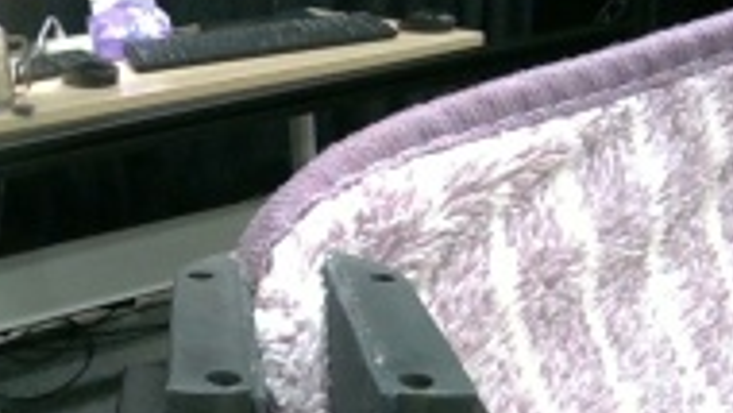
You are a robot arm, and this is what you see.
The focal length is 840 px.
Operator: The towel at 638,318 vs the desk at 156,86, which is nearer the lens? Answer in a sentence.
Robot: In the comparison between the towel at 638,318 and the desk at 156,86, the closer to the camera is the towel.
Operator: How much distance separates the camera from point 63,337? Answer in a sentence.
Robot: Seen from the camera, point 63,337 lies at a depth of 1.99m.
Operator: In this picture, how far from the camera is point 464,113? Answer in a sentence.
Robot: By my estimate, point 464,113 is 0.13m from the camera.
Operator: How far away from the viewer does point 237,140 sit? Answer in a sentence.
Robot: The camera is separated from point 237,140 by 2.11m.
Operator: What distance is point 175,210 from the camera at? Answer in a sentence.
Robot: The camera sees point 175,210 at a depth of 2.07m.
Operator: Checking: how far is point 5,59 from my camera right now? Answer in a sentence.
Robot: The distance from the camera to point 5,59 is 1.08m.
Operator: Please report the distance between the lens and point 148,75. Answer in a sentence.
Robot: Point 148,75 sits 1.27m from the camera.
